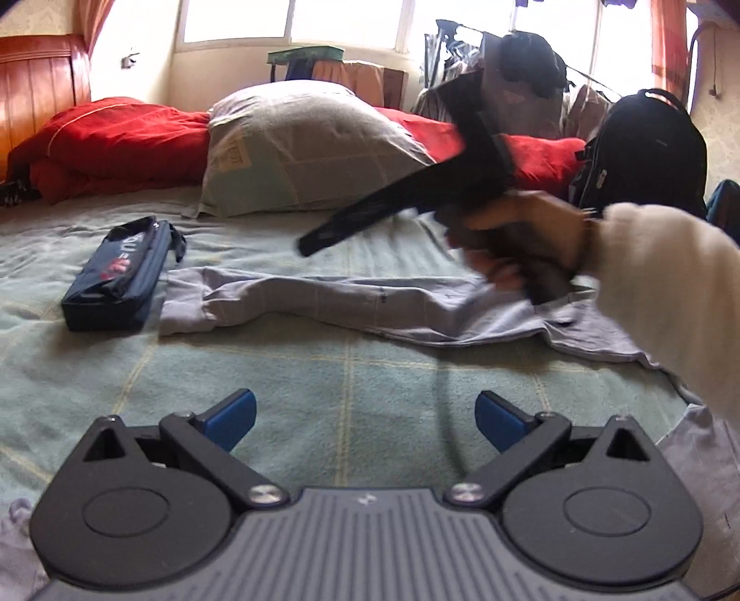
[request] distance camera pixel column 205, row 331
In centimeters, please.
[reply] Estimated at 26.2 centimeters.
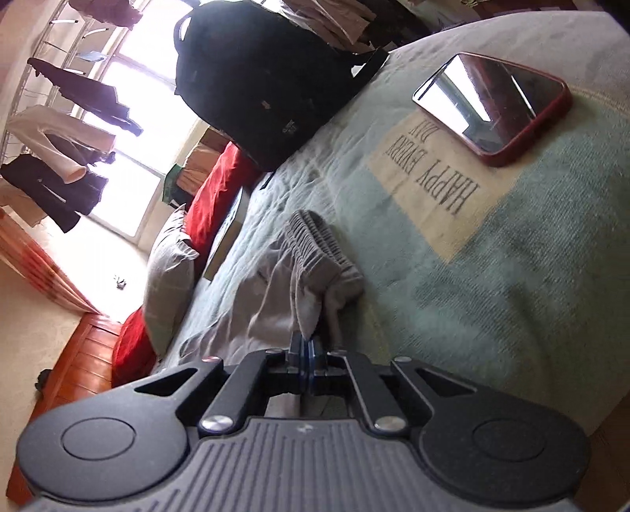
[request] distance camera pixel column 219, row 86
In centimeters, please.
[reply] Estimated at 52.7 centimeters.
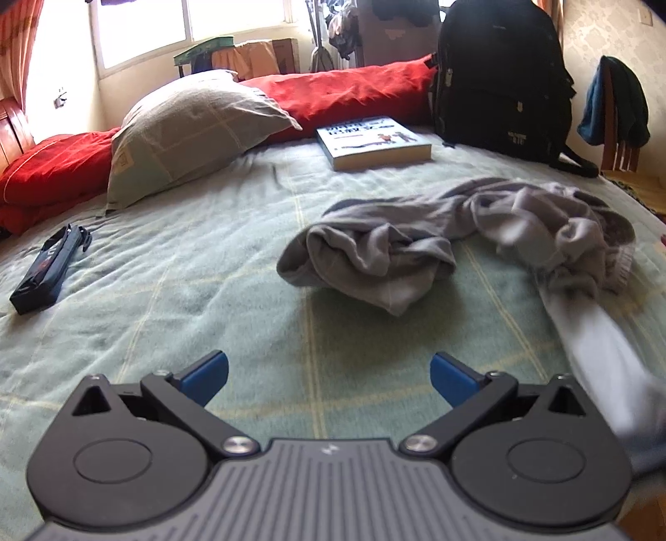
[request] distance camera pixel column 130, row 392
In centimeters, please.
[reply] Estimated at 7.8 centimeters.
